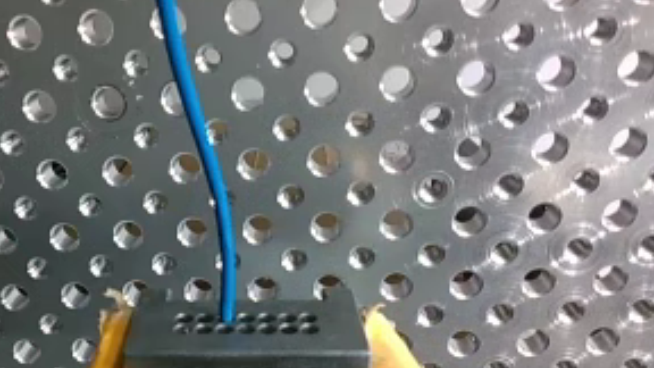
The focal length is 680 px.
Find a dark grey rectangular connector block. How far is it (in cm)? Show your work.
Position in the image: (275, 360)
Endpoints: (125, 353), (366, 347)
Size in the image = sqrt((366 - 125)^2 + (353 - 347)^2) = 241 px
Real size ≈ 4.0 cm
Distance from the camera = focal length * real size / size in the image = 680 * 4.0 / 241 = 11.3 cm
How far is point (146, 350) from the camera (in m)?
0.115
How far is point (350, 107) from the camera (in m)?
0.187
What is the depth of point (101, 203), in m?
0.206
